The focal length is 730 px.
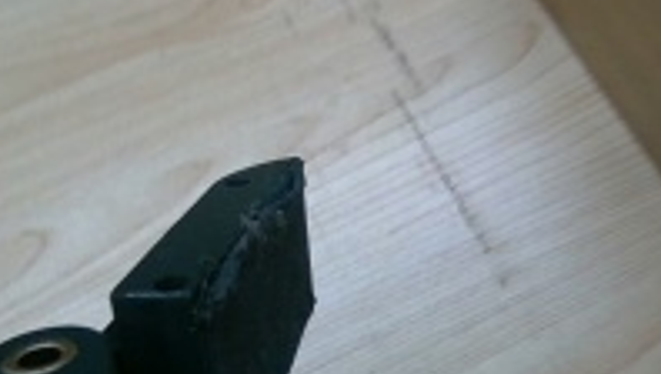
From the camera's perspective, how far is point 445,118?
0.227 metres

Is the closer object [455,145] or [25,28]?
[455,145]

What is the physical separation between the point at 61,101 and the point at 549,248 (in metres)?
0.162

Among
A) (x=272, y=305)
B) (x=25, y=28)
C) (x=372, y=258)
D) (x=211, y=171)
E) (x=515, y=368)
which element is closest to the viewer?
(x=272, y=305)

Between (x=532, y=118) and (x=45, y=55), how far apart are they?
163 mm

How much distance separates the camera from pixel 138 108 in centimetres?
24.9

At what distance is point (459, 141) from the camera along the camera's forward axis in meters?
0.222

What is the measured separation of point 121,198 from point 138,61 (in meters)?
0.051

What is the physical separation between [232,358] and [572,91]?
0.175 metres

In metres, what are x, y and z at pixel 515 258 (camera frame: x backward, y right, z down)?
(-0.200, 0.053, 0.020)

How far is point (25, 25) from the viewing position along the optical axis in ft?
0.901

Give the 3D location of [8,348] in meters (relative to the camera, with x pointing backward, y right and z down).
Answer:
(-0.080, -0.032, 0.016)

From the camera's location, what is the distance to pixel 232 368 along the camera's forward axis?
8.1 cm

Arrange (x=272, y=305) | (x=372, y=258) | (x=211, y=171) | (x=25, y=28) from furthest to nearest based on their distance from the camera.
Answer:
(x=25, y=28) → (x=211, y=171) → (x=372, y=258) → (x=272, y=305)

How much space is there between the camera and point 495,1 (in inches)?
9.72

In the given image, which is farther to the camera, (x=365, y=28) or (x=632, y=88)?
(x=365, y=28)

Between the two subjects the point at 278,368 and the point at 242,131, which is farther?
the point at 242,131

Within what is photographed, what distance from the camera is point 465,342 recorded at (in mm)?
192

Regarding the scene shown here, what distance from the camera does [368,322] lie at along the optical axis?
20.0 centimetres

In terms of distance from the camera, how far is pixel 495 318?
193 millimetres

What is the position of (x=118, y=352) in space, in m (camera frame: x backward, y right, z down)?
(-0.079, -0.021, 0.017)

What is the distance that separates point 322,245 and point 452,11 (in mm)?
95
